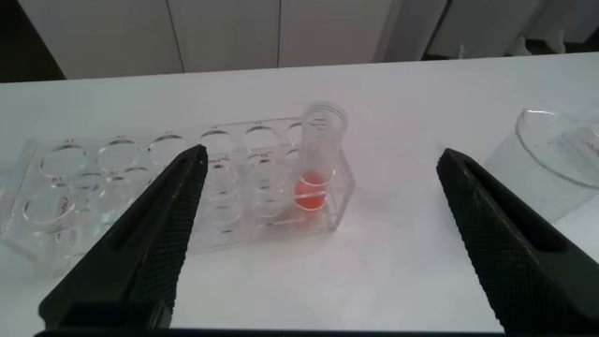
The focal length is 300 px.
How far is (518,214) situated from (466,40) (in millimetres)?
1851

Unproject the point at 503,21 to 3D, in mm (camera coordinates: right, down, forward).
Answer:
(1043, -732, 1496)

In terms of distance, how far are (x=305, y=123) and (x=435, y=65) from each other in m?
0.344

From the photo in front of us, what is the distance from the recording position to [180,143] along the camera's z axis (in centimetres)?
23.8

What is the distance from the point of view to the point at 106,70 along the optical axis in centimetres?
102.1

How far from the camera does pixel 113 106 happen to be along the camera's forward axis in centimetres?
35.6

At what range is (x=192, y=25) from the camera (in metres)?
1.131

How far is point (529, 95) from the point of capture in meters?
0.431

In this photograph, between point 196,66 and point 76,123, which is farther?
point 196,66

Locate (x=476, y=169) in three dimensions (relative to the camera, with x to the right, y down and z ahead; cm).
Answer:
(6.2, 0.1, 10.3)

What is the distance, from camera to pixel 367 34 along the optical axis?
3.315 feet

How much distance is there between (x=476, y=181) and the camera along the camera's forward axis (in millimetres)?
98

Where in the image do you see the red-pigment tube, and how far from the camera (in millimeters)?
(316, 178), 231 millimeters

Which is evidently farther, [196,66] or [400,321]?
[196,66]

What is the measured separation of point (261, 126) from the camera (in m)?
0.255

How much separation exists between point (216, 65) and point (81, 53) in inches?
18.99

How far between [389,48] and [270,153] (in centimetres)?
120.8

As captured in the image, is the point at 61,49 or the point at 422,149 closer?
the point at 422,149
